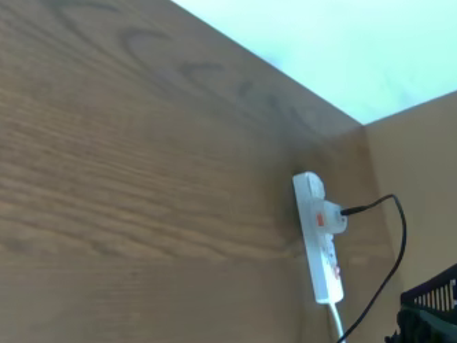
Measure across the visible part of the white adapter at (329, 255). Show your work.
Physical size ≈ 20.4 cm
Endpoints: (315, 174), (338, 301)
Apparent size = √((338 − 315)² + (301 − 174)²) = 129 px
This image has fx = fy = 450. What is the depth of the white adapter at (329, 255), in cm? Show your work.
Distance from the camera = focal length × physical size ÷ apparent size = 450 × 20.4 ÷ 129 = 71.2 cm
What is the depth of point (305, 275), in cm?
68.4
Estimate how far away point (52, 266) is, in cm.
36.3
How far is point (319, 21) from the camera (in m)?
0.705
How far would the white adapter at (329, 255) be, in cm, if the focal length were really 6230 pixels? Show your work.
Distance from the camera = focal length × physical size ÷ apparent size = 6230 × 20.4 ÷ 129 = 985.2 cm
